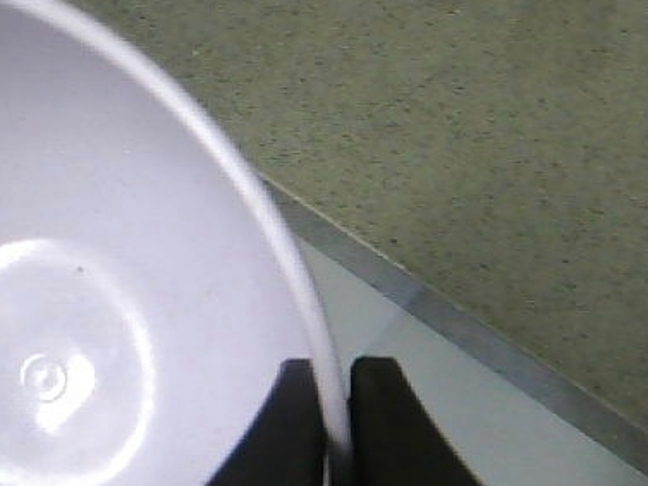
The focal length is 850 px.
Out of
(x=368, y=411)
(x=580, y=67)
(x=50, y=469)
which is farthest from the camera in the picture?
(x=580, y=67)

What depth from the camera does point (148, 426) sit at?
167 mm

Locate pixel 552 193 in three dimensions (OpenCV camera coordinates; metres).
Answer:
(0.132, -0.029, 0.491)

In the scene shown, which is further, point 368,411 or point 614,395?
point 614,395

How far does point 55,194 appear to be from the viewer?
0.163 metres

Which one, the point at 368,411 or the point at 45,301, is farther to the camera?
the point at 45,301

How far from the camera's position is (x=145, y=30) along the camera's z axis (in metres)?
0.597

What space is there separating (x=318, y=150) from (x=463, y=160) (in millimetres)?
88

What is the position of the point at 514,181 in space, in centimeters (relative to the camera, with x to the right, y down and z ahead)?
(11.2, -3.6, 49.8)

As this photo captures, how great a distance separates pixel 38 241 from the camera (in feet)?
0.558

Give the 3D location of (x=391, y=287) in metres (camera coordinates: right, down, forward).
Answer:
(0.040, 0.026, 0.502)

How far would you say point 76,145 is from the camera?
0.154 m

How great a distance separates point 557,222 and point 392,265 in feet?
0.317

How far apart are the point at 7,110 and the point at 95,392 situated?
0.057 m

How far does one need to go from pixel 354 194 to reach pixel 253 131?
0.271 ft

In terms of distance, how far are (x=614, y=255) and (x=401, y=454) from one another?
40.3 cm

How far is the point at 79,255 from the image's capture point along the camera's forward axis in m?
0.169

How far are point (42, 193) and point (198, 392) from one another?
0.157 ft

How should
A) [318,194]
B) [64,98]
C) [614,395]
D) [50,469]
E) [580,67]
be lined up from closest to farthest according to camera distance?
1. [64,98]
2. [50,469]
3. [614,395]
4. [318,194]
5. [580,67]

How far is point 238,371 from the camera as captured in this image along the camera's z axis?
0.156 m

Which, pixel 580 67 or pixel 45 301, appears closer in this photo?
pixel 45 301

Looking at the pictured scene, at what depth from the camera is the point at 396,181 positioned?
1.653 ft

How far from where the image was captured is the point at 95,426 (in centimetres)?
17.0
